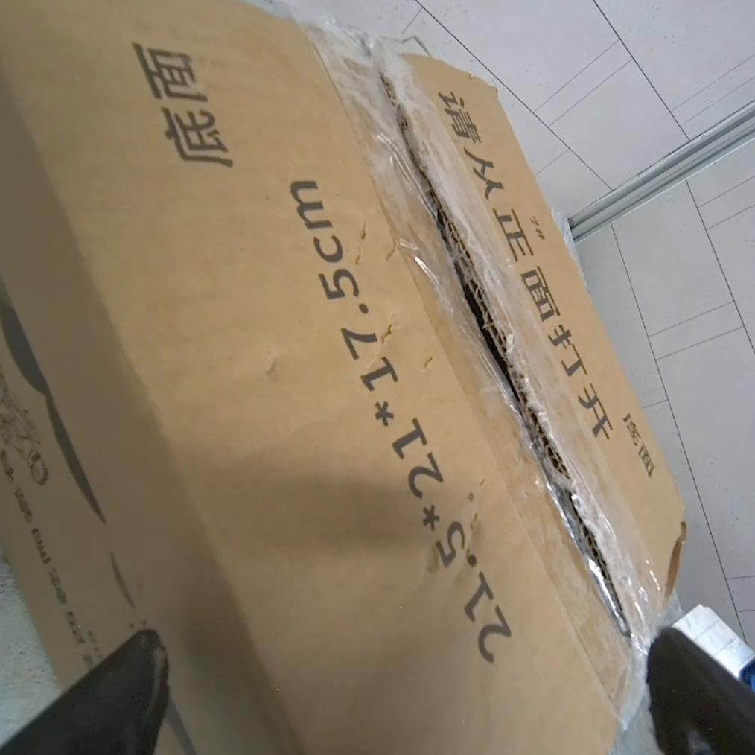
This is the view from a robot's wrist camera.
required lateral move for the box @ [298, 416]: Left.
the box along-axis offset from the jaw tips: 0.023 meters.
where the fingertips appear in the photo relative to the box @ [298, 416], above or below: Below.
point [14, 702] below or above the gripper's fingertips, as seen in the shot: Below.
